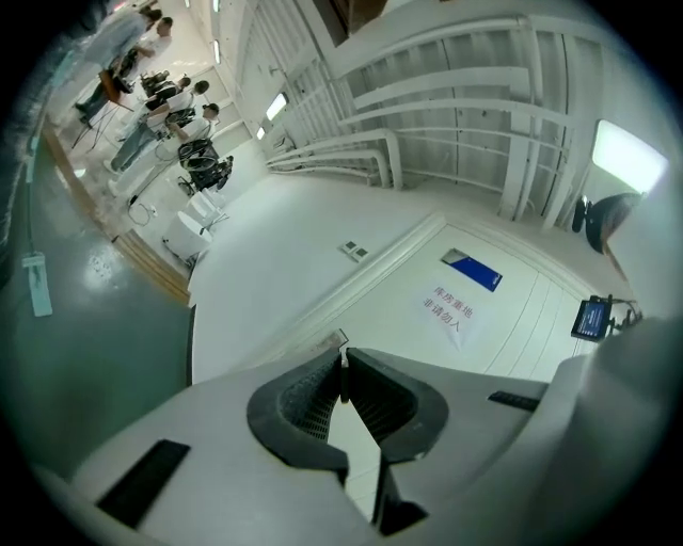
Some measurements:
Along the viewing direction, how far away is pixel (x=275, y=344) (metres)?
0.73 m.

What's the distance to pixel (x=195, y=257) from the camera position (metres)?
2.14 m.

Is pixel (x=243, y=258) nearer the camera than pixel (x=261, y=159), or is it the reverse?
Pixel (x=243, y=258).

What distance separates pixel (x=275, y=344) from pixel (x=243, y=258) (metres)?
1.11 m.

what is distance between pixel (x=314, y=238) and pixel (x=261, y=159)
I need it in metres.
5.62 m.

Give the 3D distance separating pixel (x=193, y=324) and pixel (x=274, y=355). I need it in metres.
1.07 m.

